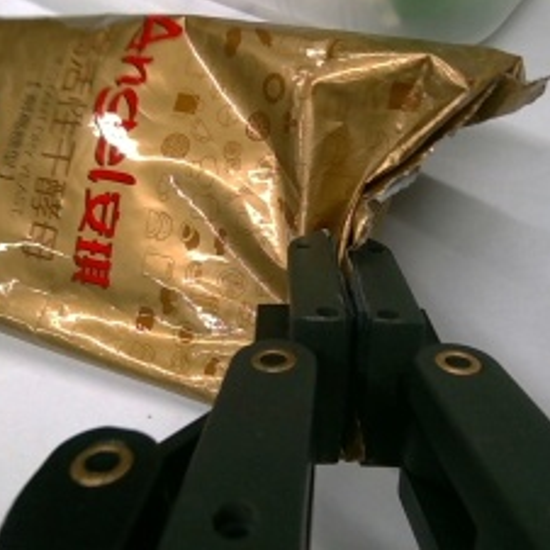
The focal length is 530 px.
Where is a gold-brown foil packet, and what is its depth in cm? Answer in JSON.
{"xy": [98, 161], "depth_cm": 11.8}
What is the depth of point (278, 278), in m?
0.094
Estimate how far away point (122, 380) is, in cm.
12.4
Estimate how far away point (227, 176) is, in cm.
9.7
